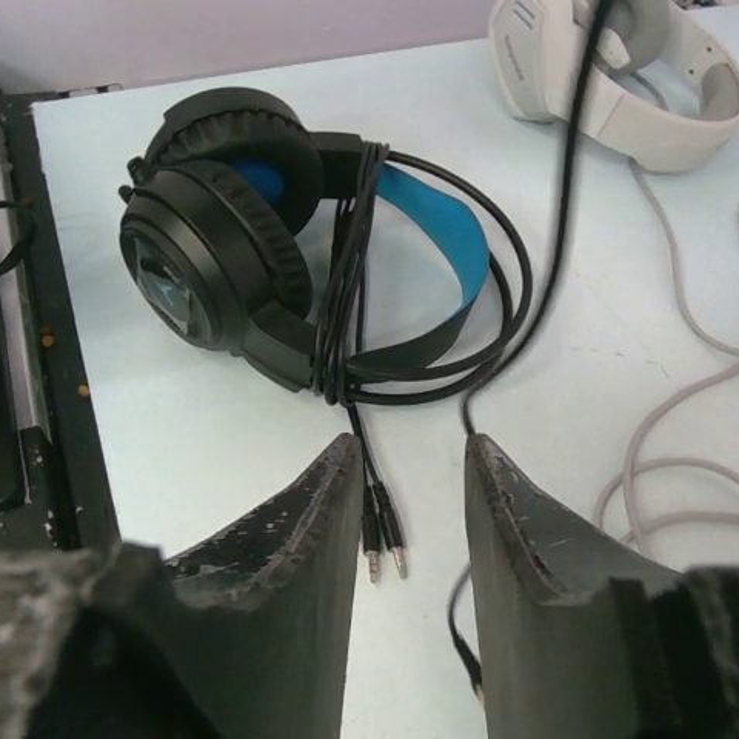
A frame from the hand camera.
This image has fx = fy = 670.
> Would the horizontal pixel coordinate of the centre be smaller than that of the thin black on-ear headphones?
no
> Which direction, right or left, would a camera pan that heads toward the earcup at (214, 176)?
left
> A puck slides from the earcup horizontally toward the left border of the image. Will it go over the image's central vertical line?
no
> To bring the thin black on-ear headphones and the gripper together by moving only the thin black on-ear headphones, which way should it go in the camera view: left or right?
right
